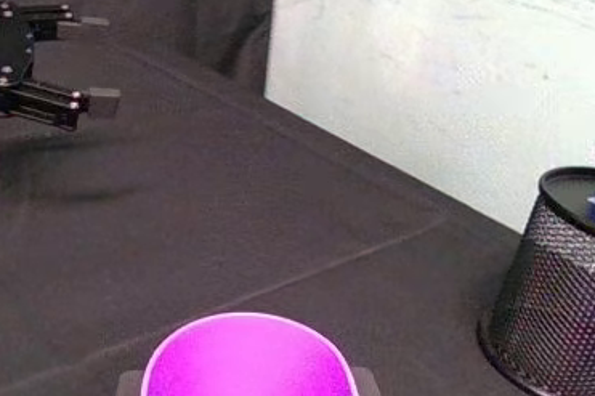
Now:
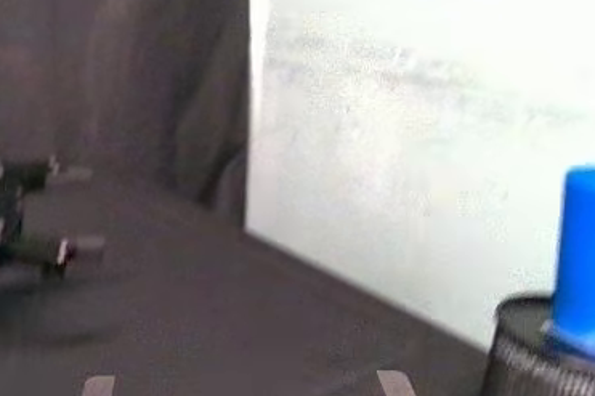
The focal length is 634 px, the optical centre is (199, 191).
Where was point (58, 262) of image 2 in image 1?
[71, 108]
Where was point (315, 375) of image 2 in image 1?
[332, 245]
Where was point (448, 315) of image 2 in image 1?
[467, 199]
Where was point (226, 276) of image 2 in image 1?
[245, 144]
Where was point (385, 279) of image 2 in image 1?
[406, 161]
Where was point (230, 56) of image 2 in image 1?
out of view
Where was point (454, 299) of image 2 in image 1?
[476, 183]
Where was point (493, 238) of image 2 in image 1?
[525, 121]
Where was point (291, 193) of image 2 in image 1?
[314, 68]
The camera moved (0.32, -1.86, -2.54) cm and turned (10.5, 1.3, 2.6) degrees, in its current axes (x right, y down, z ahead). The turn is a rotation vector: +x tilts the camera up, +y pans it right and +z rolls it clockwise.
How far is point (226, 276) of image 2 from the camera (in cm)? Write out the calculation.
In image 1: (245, 144)
Lens distortion: small
With the camera's turn undone = (245, 144) rotated by (-10.5, -1.3, -2.6) degrees = (231, 259)
Parallax in y = 259 − 276 = -17 px
Pixels from centre = 259 − 191 = 68 px
Depth = (focal length × move down − pixels from centre × move ahead) / parallax = (634 × (-1.86) − 68 × (-2.54)) / (-17) = (-1179.24 − (-172.72)) / (-17) = -1006.52 / (-17) = 59.2 cm
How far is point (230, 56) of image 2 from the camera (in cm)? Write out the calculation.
In image 1: out of view, so can't triangulate
Depth by eye ≈ 104.4 cm
